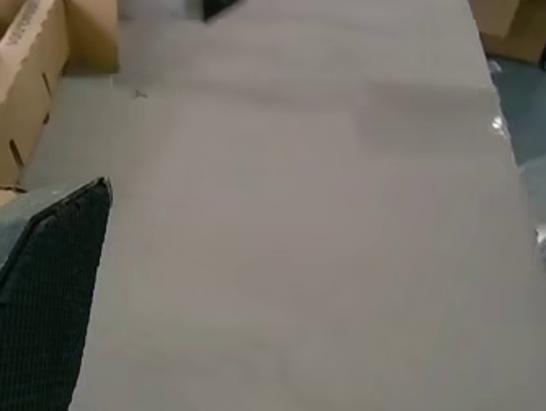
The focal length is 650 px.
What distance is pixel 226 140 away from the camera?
28.1cm

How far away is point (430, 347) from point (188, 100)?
0.156 m

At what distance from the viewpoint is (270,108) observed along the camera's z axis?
29.8 cm

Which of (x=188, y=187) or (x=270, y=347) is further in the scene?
(x=188, y=187)

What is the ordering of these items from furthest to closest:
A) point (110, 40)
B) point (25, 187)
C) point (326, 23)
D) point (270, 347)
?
point (326, 23) → point (110, 40) → point (25, 187) → point (270, 347)

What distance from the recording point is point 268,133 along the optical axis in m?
0.286

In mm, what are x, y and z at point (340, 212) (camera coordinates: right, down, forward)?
(27, 2, 255)

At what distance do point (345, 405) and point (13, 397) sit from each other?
143 mm

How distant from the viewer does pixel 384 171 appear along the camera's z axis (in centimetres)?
27.4

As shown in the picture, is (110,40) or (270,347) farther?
(110,40)

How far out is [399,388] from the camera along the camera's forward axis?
8.01 inches

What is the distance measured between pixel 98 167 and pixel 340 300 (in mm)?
114

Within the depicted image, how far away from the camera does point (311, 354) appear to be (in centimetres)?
21.0

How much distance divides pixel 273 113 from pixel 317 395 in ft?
0.454

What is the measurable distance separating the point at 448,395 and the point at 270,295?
0.066 m

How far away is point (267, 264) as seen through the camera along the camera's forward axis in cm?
23.5

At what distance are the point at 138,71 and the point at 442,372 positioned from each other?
0.198m

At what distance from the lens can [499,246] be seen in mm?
248

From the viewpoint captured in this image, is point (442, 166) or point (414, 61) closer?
point (442, 166)

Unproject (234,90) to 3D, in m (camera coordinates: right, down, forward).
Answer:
(-0.018, -0.055, 0.305)

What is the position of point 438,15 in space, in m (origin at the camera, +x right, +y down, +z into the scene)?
(0.097, -0.111, 0.368)

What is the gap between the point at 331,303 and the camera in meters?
0.225

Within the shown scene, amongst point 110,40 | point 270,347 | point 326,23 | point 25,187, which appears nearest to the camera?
point 270,347
